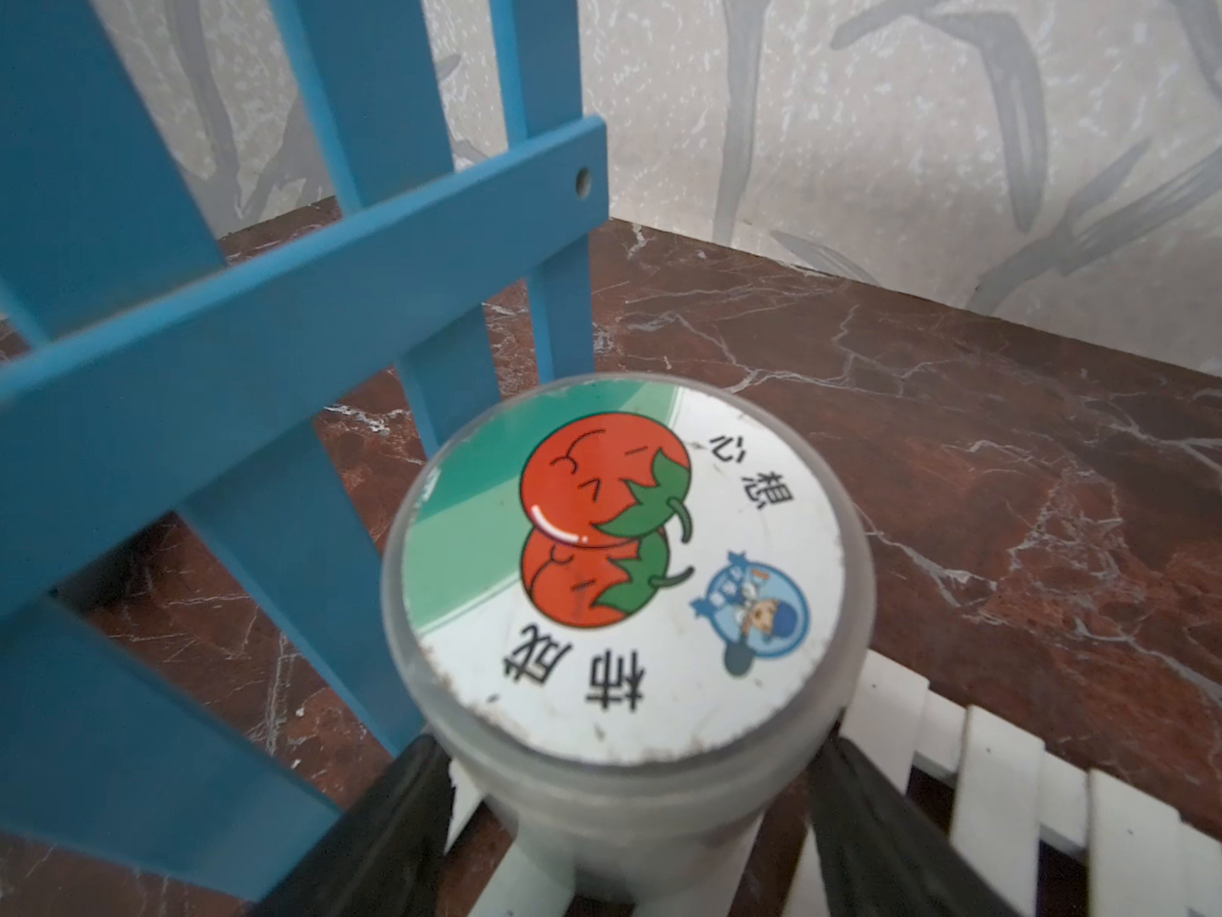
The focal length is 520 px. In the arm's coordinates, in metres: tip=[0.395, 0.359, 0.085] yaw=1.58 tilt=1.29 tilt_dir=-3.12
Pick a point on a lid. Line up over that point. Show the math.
Lid: pixel (622, 562)
Going straight down, the gripper lands at: (631, 756)
Gap right in the picture ≈ -0.001 m
Gap up in the picture ≈ 0.015 m
Picture right, in the arm's axes = (cos(yaw), sin(yaw)) = (cos(1.58), sin(1.58)) = (-0.009, 1.000)
Picture up, in the arm's axes = (-sin(yaw), cos(yaw)) = (-1.000, -0.009)
Move = gap right · picture right + gap up · picture up = -0.001 · (-0.009, 1.000) + 0.015 · (-1.000, -0.009) = (-0.015, -0.001) m
New position = tip + move = (0.395, 0.359) + (-0.015, -0.001) = (0.380, 0.358) m
Length of the move = √((-0.015)² + (-0.001)²) = 0.015 m
Lined up to begin with (within 0.02 m)? 0.015 < 0.02, so yes
